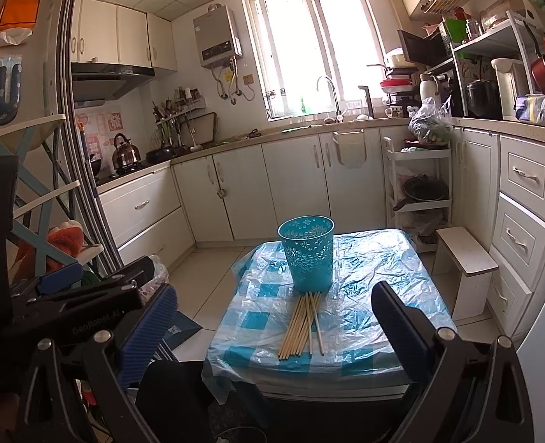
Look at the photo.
Can you estimate how far the surface at (x=158, y=132) is from the surface at (x=198, y=234)? In meters, please.
Answer: 1.10 metres.
Looking at this photo, what's the depth of the surface at (x=140, y=150)? In meters, please.
Answer: 1.98 metres.
For this image, determine the depth of the surface at (x=299, y=141). In meters, please.
Answer: 1.41 metres.
Less than 1 metre from the camera: is that where the surface at (x=302, y=81) is?
Answer: No.
Compute the depth of the surface at (x=100, y=127) in camera coordinates. In meters, please.
Answer: 1.53 metres.
What is the depth value of the surface at (x=198, y=234)? In meters, please.
Answer: 1.90 metres.
